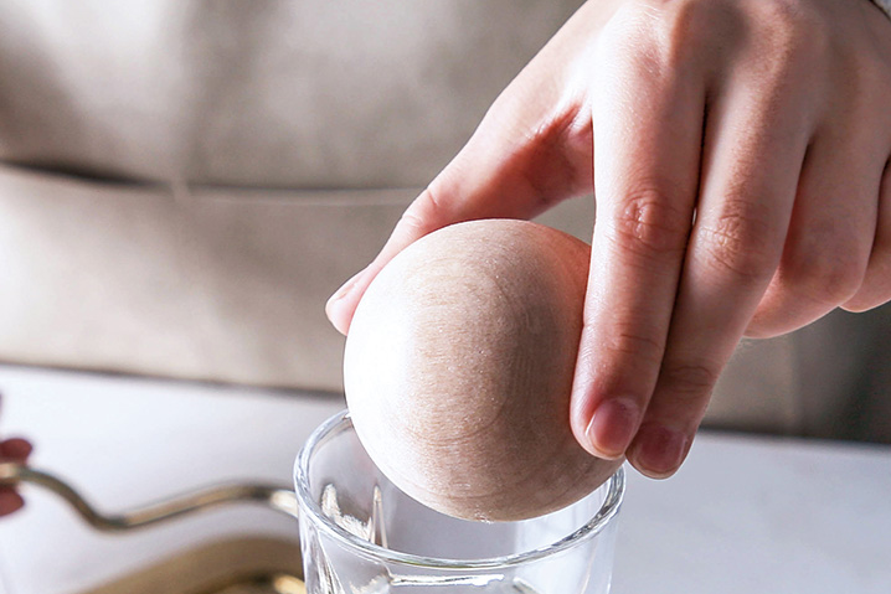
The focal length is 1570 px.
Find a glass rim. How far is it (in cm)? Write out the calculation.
Pixel: (434, 561)
Endpoints: (295, 494), (598, 531)
Size in pixels = √((598 - 295)² + (531 - 494)²) = 305 px
Physical size ≈ 6.3 cm
Distance = focal length × physical size / size in pixels = 1570 × 6.3 / 305 = 32.4 cm
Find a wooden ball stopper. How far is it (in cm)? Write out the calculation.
Pixel: (474, 371)
Endpoints: (469, 222), (479, 517)
Size in pixels = √((479 - 469)² + (517 - 222)²) = 295 px
Physical size ≈ 6.0 cm
Distance = focal length × physical size / size in pixels = 1570 × 6.0 / 295 = 31.9 cm
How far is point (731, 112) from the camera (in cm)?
33.4
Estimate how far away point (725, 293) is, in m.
0.32
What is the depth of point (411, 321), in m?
0.32
